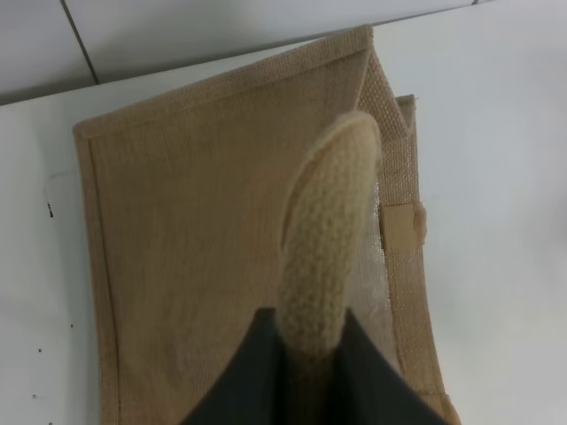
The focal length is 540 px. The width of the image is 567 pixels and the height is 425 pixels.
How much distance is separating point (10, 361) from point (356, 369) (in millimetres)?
330

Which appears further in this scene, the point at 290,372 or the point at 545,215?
the point at 545,215

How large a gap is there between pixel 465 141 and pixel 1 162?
0.327 m

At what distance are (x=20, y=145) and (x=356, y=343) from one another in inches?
13.83

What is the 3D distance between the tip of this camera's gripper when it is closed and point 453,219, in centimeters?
27.9

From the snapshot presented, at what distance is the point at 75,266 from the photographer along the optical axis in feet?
1.210

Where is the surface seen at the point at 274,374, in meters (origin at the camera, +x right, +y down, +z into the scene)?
(-0.002, 0.027, 0.092)

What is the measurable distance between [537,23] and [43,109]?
378 mm

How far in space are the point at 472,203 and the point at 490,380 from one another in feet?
0.394

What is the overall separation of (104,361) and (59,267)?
71 mm

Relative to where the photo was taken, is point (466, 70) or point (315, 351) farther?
point (466, 70)

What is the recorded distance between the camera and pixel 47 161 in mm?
382

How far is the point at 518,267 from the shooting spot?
14.86 inches

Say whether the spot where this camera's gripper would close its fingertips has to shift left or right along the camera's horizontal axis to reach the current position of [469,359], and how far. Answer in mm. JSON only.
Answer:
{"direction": "right", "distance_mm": 117}

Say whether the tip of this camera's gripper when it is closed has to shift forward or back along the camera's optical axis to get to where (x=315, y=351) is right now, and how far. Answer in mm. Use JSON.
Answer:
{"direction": "back", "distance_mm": 30}

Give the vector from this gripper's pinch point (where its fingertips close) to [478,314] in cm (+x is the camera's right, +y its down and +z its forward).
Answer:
(12.5, 3.7, 24.2)

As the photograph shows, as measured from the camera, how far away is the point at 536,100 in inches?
16.07

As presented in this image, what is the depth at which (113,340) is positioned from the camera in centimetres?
35.2

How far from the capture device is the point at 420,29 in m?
0.405

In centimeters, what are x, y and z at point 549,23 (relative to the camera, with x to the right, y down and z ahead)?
(20.4, -15.1, 42.4)

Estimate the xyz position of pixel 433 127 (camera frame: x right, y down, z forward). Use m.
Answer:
(0.105, -0.063, 0.389)

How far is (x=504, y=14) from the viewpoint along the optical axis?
0.419 meters

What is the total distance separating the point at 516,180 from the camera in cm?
39.2

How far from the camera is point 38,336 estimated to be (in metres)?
0.357
